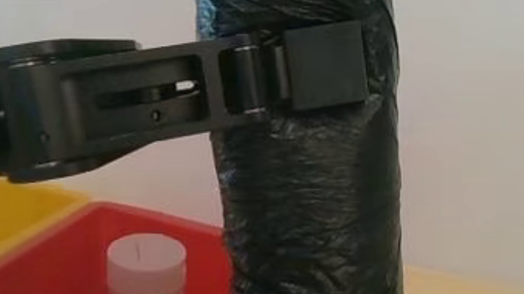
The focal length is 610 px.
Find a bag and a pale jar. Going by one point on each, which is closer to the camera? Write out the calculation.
Bag: pixel (307, 222), depth ≈ 13.2 cm
Pale jar: pixel (146, 266), depth ≈ 36.4 cm
Comparison: 13.2 < 36.4
Closer: bag
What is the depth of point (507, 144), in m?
0.422
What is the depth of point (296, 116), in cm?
12.5
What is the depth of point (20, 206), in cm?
50.6
